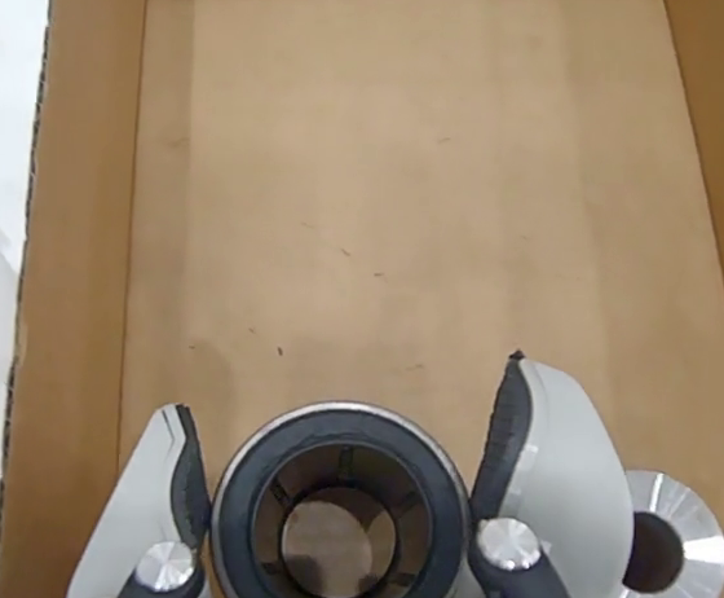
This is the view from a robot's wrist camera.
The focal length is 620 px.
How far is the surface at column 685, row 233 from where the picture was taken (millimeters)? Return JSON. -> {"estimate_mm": 221}
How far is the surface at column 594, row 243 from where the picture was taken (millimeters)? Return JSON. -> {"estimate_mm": 218}
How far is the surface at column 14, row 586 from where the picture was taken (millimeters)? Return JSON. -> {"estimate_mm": 116}
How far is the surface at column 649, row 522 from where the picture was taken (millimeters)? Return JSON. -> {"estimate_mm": 136}
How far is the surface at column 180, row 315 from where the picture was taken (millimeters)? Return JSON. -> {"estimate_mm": 204}
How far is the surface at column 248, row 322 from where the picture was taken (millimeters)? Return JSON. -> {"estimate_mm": 203}
